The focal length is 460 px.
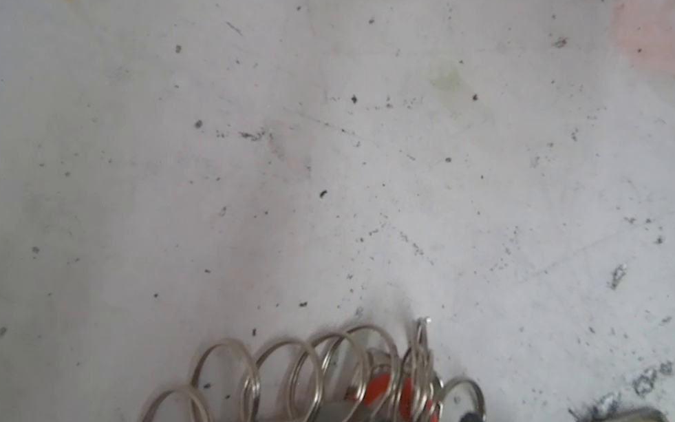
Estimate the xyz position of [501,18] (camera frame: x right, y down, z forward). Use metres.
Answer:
(0.052, -0.057, 0.137)

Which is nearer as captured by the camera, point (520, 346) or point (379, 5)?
point (520, 346)

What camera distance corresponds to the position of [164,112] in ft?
0.463

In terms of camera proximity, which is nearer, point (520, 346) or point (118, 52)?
point (520, 346)

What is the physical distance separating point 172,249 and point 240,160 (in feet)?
0.092

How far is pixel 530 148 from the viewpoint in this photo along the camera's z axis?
5.09 inches

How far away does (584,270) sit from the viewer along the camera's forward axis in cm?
12.2

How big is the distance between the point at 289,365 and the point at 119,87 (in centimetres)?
8.7

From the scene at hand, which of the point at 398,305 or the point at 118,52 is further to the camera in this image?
the point at 118,52

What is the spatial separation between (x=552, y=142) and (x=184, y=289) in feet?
0.358

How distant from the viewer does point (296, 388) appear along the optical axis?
4.92 inches

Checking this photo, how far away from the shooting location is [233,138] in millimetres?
138

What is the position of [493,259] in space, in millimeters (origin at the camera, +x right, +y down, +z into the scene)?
(44, 12, 125)

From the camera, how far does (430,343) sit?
0.404 feet

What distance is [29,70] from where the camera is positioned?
0.147 meters

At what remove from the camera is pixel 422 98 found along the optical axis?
135 mm

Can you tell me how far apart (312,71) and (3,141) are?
84mm

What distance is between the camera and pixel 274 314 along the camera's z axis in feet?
0.422

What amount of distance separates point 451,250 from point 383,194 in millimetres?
24

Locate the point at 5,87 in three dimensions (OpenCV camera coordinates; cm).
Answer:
(-8.9, -3.3, 14.7)

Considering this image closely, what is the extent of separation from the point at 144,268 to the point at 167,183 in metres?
0.022
